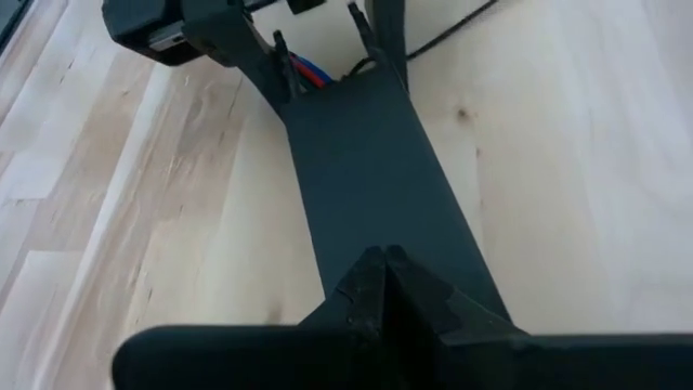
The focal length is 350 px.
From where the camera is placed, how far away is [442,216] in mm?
113

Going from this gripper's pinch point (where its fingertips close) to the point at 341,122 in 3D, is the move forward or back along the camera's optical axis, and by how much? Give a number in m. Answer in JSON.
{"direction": "forward", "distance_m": 0.023}

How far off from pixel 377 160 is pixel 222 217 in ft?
0.276

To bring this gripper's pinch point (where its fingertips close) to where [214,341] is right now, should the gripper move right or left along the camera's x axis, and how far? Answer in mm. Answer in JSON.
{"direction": "left", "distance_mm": 24}

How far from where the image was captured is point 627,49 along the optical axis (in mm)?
141

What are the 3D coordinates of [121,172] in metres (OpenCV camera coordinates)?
(-0.123, -0.013, 0.190)

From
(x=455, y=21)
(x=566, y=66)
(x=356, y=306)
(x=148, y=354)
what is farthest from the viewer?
(x=455, y=21)

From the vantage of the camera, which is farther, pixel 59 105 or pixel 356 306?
pixel 59 105

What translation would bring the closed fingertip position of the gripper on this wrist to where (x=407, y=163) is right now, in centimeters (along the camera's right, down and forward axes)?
(1.0, -3.0, 1.1)

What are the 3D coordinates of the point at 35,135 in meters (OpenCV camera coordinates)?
(-0.198, -0.039, 0.220)

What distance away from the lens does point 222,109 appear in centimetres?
18.8

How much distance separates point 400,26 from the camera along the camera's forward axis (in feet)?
0.461

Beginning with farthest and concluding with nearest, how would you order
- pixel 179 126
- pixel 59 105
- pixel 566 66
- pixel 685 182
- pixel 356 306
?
pixel 59 105 > pixel 179 126 > pixel 566 66 > pixel 685 182 > pixel 356 306

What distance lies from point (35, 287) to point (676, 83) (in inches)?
11.97

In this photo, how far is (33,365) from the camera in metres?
0.162

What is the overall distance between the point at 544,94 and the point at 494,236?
0.212 feet

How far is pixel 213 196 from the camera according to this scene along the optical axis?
0.170 meters

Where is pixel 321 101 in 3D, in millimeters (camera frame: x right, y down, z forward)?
(-10, -38, 140)

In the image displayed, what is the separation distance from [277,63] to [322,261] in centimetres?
9.3

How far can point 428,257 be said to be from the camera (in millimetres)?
108

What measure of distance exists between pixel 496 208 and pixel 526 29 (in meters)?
0.086

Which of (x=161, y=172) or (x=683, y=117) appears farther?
(x=161, y=172)

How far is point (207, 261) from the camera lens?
0.158 meters

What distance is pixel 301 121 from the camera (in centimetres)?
13.9

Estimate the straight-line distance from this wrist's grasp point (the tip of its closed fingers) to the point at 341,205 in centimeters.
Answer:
2.2

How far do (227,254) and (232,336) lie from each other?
12.9cm
